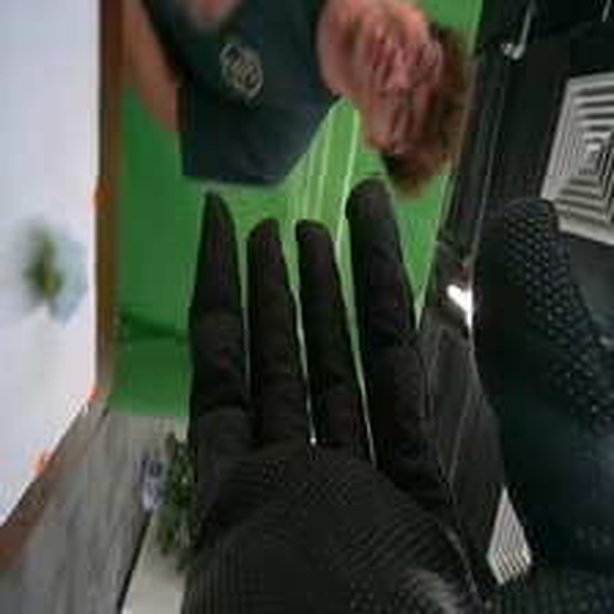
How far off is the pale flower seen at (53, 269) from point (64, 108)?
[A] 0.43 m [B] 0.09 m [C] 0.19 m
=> [B] 0.09 m
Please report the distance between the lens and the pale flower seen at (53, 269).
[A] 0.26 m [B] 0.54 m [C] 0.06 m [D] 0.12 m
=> [A] 0.26 m
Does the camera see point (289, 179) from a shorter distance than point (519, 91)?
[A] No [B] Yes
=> [B] Yes
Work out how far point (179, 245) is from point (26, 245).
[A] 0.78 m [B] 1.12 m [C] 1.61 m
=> [B] 1.12 m
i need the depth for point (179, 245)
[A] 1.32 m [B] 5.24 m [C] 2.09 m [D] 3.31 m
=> [A] 1.32 m
